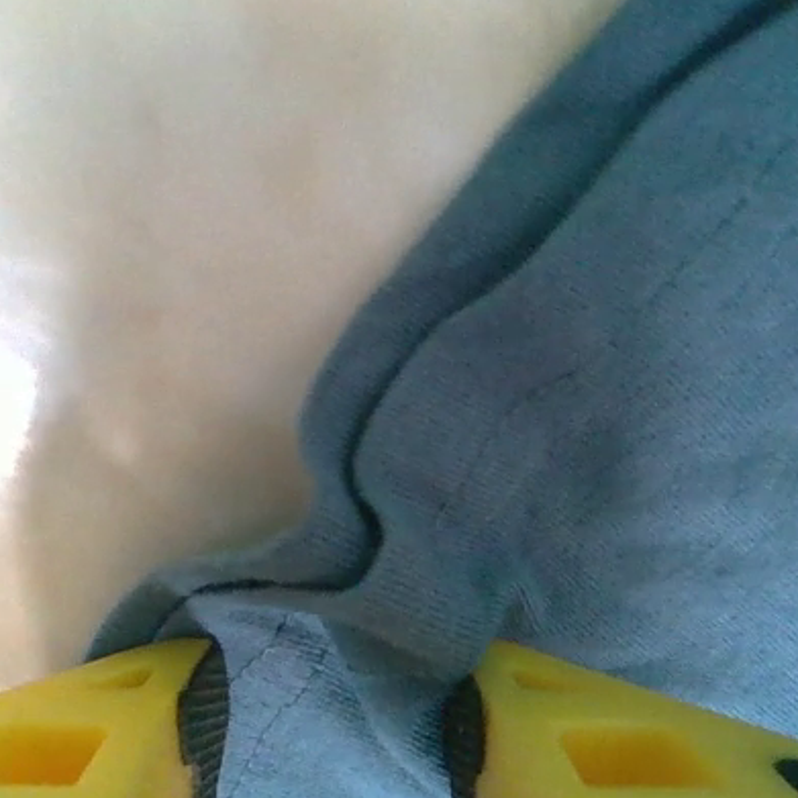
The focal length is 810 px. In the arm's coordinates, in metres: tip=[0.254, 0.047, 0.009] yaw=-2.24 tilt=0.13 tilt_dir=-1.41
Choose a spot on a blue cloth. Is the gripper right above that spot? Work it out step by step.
Blue cloth: at (650, 427)
Where the gripper would land: (332, 675)
Gap right in the image ≈ 0.031 m
Gap up in the image ≈ 0.032 m
Image right, in the arm's axes = (cos(yaw), sin(yaw)) = (cos(-2.24), sin(-2.24)) = (-0.620, -0.784)
Image up, in the arm's axes = (-sin(yaw), cos(yaw)) = (0.784, -0.620)
Move = gap right × image right + gap up × image up = 0.031 × (-0.620, -0.784) + 0.032 × (0.784, -0.620) = (0.006, -0.044) m
Goal = tip + move = (0.254, 0.047) + (0.006, -0.044) = (0.260, 0.003) m
Length of the move = √(0.006² + (-0.044)²) = 0.044 m
Lined up (within 0.02 m)? 0.044 ≥ 0.02, so no
